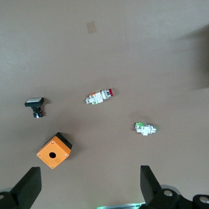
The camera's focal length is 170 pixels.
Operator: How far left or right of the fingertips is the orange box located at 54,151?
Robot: left: 14.0cm
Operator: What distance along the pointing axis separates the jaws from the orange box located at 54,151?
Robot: approx. 35.0cm
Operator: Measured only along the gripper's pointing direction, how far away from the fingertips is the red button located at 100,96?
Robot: approx. 34.3cm
